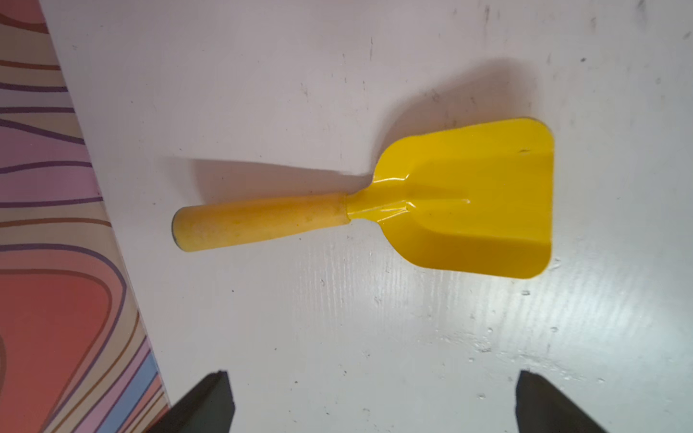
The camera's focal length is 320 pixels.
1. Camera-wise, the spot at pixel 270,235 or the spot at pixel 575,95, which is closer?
The spot at pixel 575,95
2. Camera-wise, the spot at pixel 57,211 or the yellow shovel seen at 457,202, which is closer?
The yellow shovel seen at 457,202
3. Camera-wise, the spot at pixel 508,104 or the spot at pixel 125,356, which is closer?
The spot at pixel 508,104
